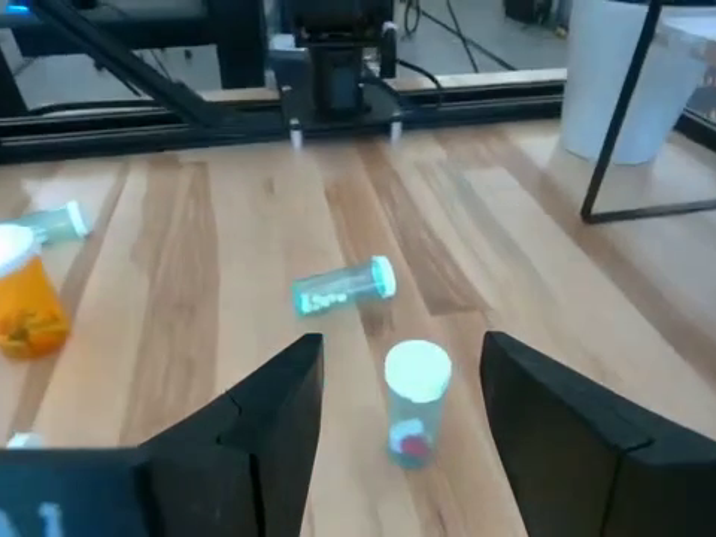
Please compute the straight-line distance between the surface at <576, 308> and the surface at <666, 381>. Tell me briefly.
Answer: Close to 2.6 in.
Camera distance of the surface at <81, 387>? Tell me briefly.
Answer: Looks like 10.3 in.
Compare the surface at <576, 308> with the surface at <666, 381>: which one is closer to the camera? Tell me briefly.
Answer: Going with the surface at <666, 381>.
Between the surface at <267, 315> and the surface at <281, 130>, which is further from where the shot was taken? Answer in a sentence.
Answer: The surface at <281, 130> is deeper.
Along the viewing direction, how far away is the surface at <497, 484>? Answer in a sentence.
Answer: I'd say 8.6 in.
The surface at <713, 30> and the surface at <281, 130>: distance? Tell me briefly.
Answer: About 14.6 in apart.
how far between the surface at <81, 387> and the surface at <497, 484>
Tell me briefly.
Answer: roughly 8.8 in
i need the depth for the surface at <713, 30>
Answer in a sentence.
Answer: The depth is 10.7 in.
